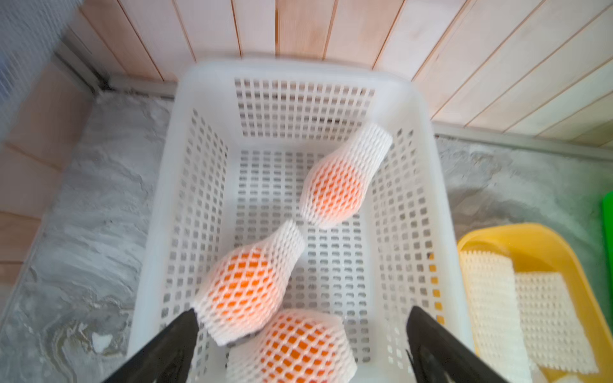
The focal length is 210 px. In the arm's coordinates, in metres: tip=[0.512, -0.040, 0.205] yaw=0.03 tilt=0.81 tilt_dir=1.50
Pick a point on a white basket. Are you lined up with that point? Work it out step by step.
White basket: pixel (262, 116)
Going straight down, the gripper lands at: (285, 290)
Error right in the picture ≈ -0.034 m
Error up in the picture ≈ 0.187 m
Picture right, in the arm's axes = (cos(yaw), sin(yaw)) = (cos(0.03), sin(0.03)) = (1.000, 0.030)
Picture up, in the arm's axes = (-sin(yaw), cos(yaw)) = (-0.030, 1.000)
Move = error right * picture right + error up * picture up = -0.034 * (1.000, 0.030) + 0.187 * (-0.030, 1.000) = (-0.040, 0.186) m
Goal = tip + move = (0.512, -0.040) + (-0.040, 0.186) = (0.472, 0.146) m
Distance to move = sqrt((-0.040)^2 + 0.186^2) = 0.190 m
Lined up (within 0.02 m)? 0.190 >= 0.02, so no
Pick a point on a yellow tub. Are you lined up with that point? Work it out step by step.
Yellow tub: pixel (531, 244)
Going straight down, the gripper lands at: (285, 290)
Error right in the picture ≈ 0.291 m
Error up in the picture ≈ 0.049 m
Picture right, in the arm's axes = (cos(yaw), sin(yaw)) = (cos(0.03), sin(0.03)) = (1.000, 0.030)
Picture up, in the arm's axes = (-sin(yaw), cos(yaw)) = (-0.030, 1.000)
Move = error right * picture right + error up * picture up = 0.291 * (1.000, 0.030) + 0.049 * (-0.030, 1.000) = (0.290, 0.058) m
Goal = tip + move = (0.512, -0.040) + (0.290, 0.058) = (0.802, 0.018) m
Distance to move = sqrt(0.290^2 + 0.058^2) = 0.296 m
Lined up (within 0.02 m)? 0.296 >= 0.02, so no
